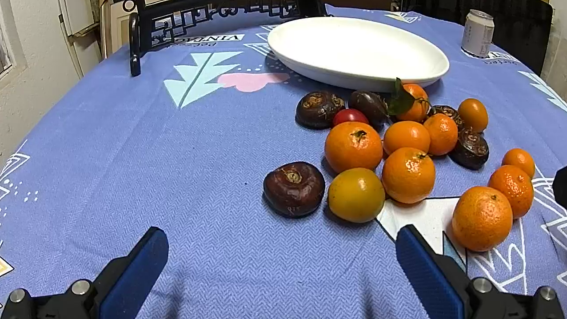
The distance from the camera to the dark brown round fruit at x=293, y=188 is 7.0 inches.
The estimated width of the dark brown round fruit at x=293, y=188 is 1.6 inches.
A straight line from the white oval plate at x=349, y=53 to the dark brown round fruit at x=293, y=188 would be 11.0 inches long.
